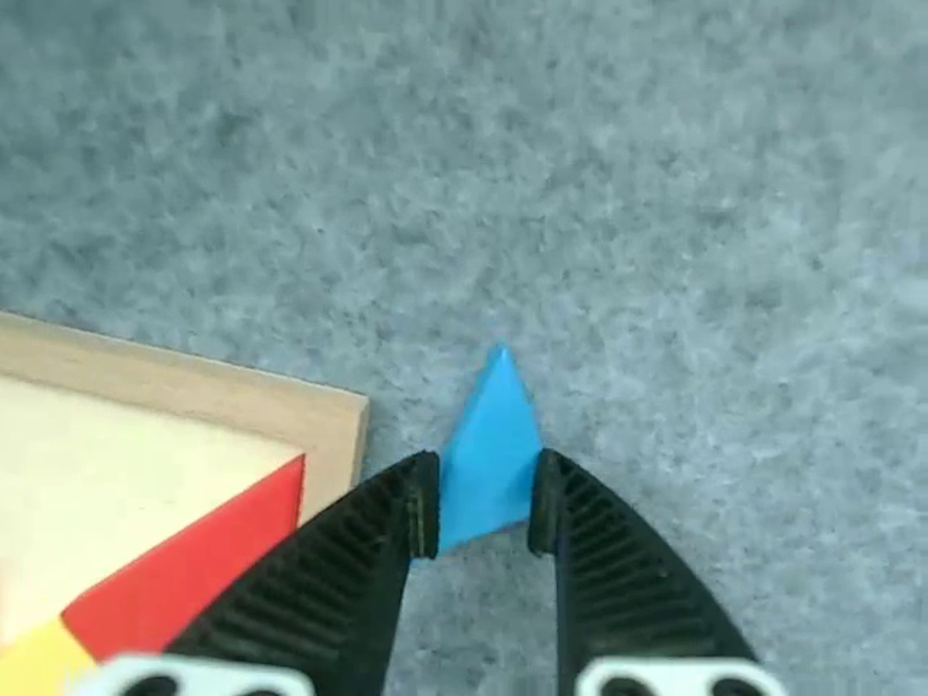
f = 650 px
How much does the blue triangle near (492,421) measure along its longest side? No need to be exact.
0.04 meters

